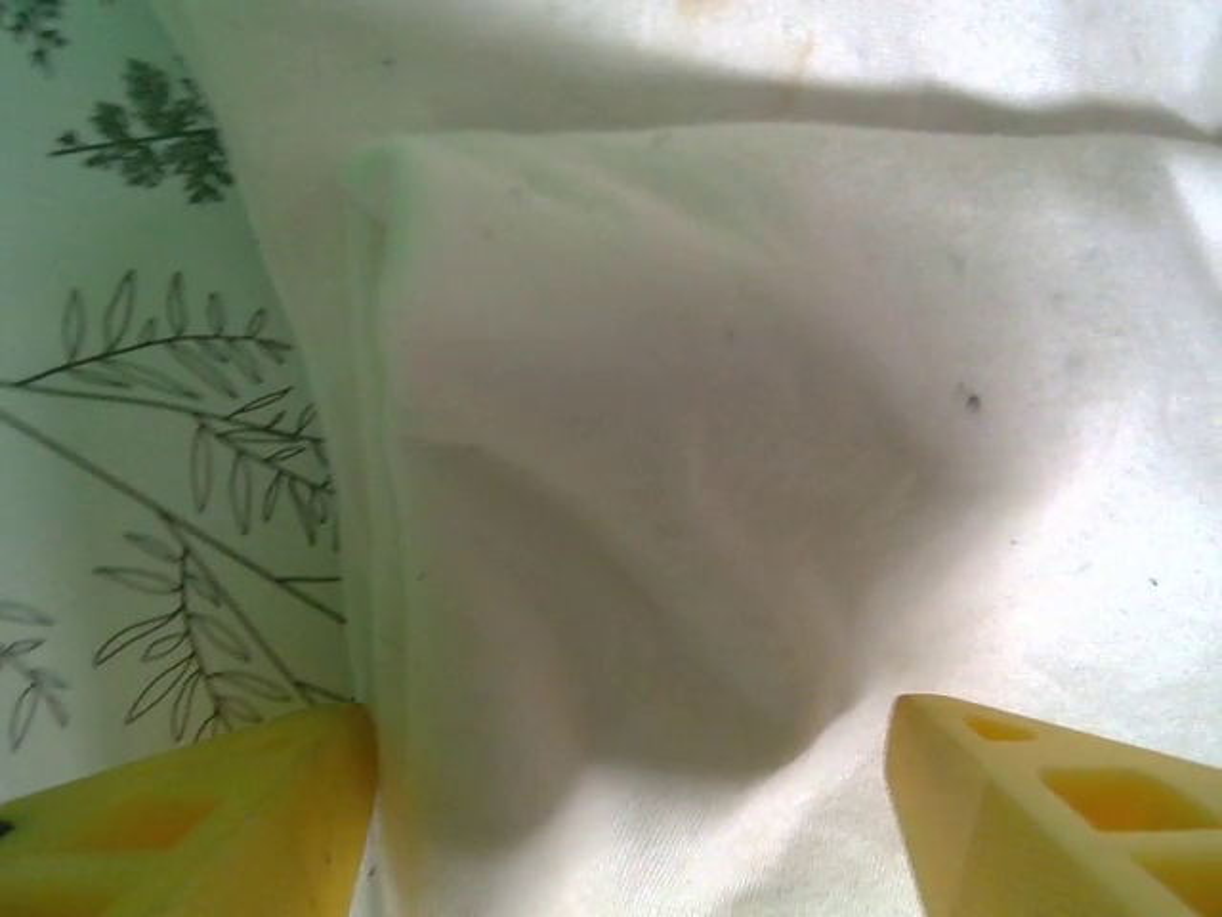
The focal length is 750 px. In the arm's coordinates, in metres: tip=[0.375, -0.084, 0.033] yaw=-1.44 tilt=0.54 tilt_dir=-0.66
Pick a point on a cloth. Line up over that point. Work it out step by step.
Cloth: at (745, 430)
Where the gripper would land: (601, 701)
Error right in the image ≈ 0.022 m
Error up in the image ≈ 0.036 m
Image right, in the arm's axes = (cos(yaw), sin(yaw)) = (cos(-1.44), sin(-1.44)) = (0.130, -0.991)
Image up, in the arm's axes = (-sin(yaw), cos(yaw)) = (0.991, 0.130)
Move = error right × image right + error up × image up = 0.022 × (0.130, -0.991) + 0.036 × (0.991, 0.130) = (0.039, -0.017) m
Goal = tip + move = (0.375, -0.084) + (0.039, -0.017) = (0.414, -0.101) m
Length of the move = √(0.039² + (-0.017)²) = 0.043 m
Lined up already (within 0.02 m)? 0.043 ≥ 0.02, so no
